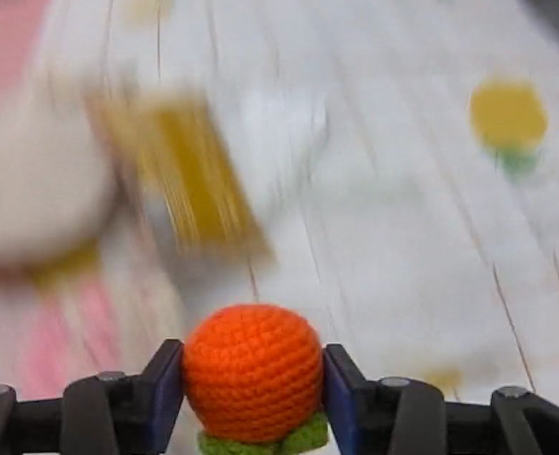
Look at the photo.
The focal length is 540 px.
Identify the one closer to the camera: pixel <357, 245> or pixel <55, 332>. -> Pixel <55, 332> is closer.
How far off is pixel <333, 26> from whoever took this picture? -> I'd say 46.1 centimeters.
What distance is there between pixel <398, 42> and pixel <70, 262>? -> 32.9 centimeters
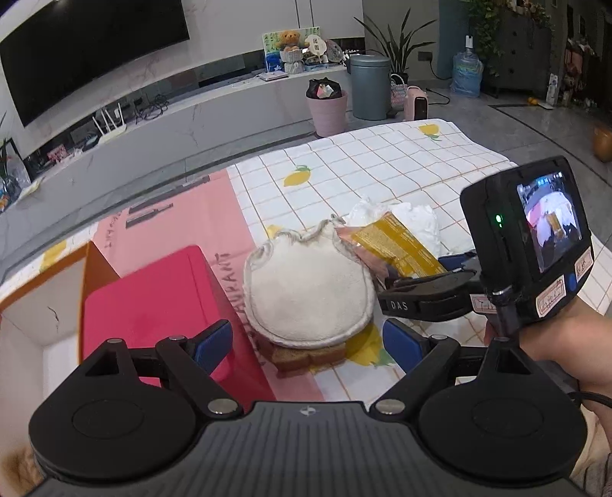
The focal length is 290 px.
Identify the one closer to the camera: pixel <319, 179> or pixel <477, 105>. -> Pixel <319, 179> is closer.
How far off is pixel <439, 88> from whoever took this picture? -> I'd say 200.4 centimeters.
What distance is there between pixel <241, 184> and pixel <477, 105>? -> 221.4 centimeters
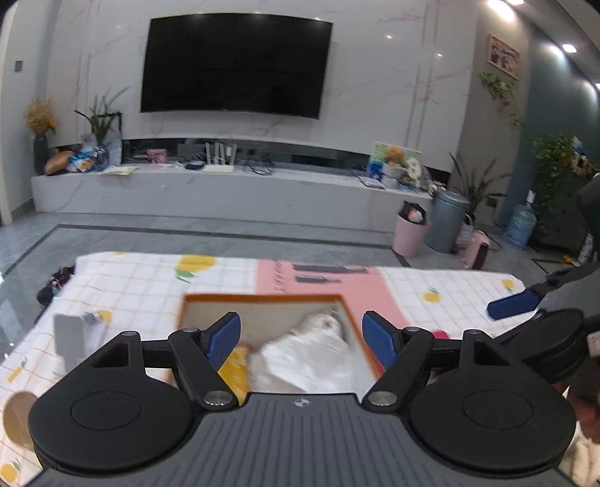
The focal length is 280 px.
How far off is pixel <458, 236> from whoever took this picture? -> I'd say 178.9 centimeters.
What distance is there between pixel <214, 88> and pixel <458, 236>? -> 192.5 centimeters
